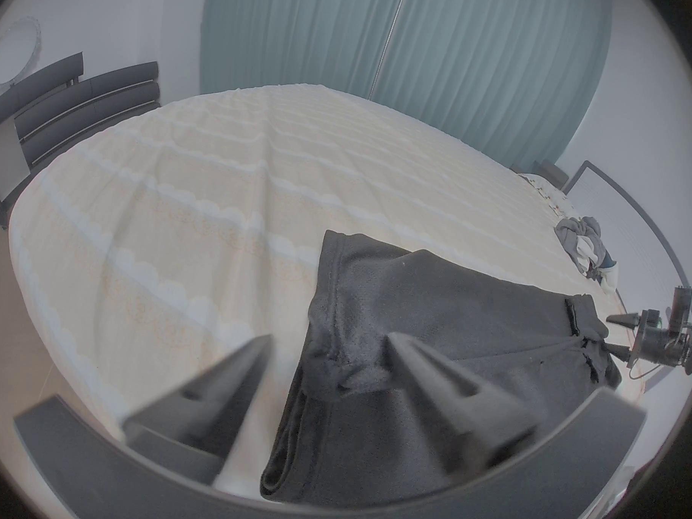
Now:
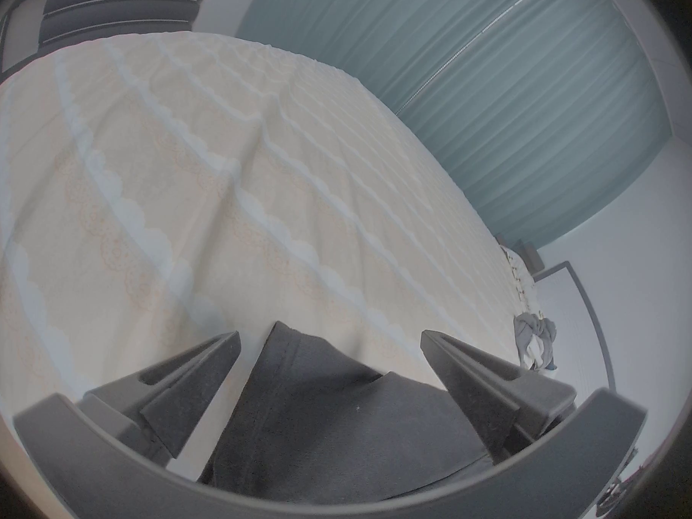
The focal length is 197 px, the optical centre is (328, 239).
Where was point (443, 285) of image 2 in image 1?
[460, 206]
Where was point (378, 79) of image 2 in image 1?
[339, 75]
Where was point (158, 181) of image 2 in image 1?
[217, 187]
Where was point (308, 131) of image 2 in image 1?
[300, 134]
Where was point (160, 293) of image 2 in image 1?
[244, 237]
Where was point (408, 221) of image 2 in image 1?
[407, 168]
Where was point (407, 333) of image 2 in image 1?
[436, 239]
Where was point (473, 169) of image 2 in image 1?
[460, 115]
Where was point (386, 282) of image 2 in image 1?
[402, 208]
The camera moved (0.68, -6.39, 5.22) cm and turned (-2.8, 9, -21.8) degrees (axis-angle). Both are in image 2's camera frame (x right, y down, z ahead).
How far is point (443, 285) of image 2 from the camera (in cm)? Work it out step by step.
Same point in image 1: (460, 206)
Lens distortion: too large to triangulate
Depth by eye ≈ 27.2 cm
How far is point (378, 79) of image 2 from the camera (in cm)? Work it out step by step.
Same point in image 1: (339, 75)
Lens distortion: too large to triangulate
Depth by eye ≈ 106.6 cm
